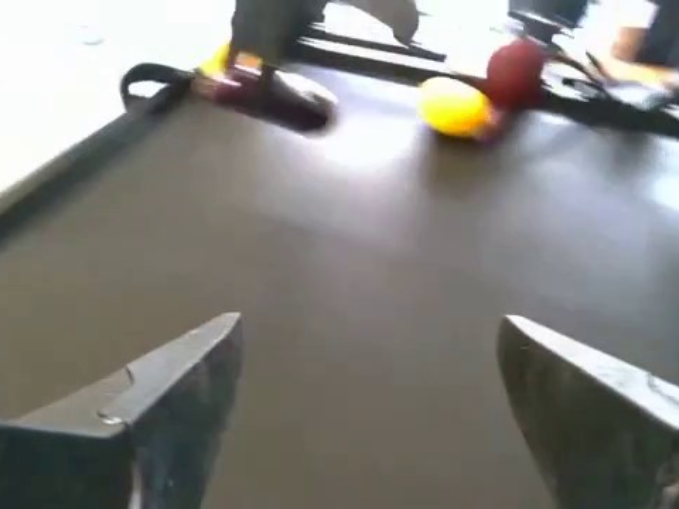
Tell me the distance between the camera and the spot at (x=573, y=477). Answer in centimetres.

7.9

Need depth of the spot at (x=163, y=123) from the camera. Answer in centimetres.

48.9

The spot at (x=31, y=129) is how far from the camera? Answer in centimetres.

47.3

The spot at (x=146, y=201) — depth? Answer in centimetres.

40.1

Is the spot at (x=447, y=164) in excess of 82 centimetres from the lens? (yes/no)

no

